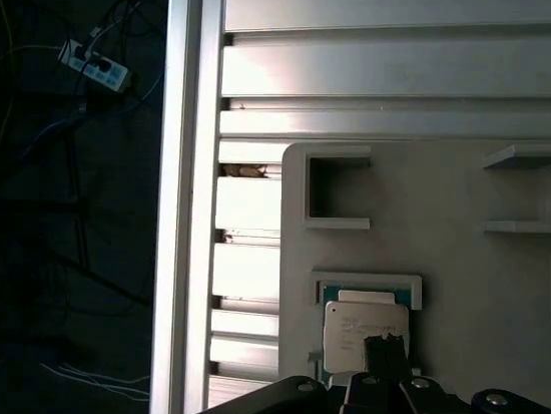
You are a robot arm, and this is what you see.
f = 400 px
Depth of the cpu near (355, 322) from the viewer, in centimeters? About 20.8 centimeters from the camera.
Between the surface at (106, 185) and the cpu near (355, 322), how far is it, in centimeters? 119.2 centimeters or so.
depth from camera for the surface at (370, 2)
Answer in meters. Around 0.230 meters.
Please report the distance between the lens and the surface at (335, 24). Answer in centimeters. About 23.5 centimeters.
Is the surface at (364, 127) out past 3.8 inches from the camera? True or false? True
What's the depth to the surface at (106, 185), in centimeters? Depth: 124.6 centimeters.
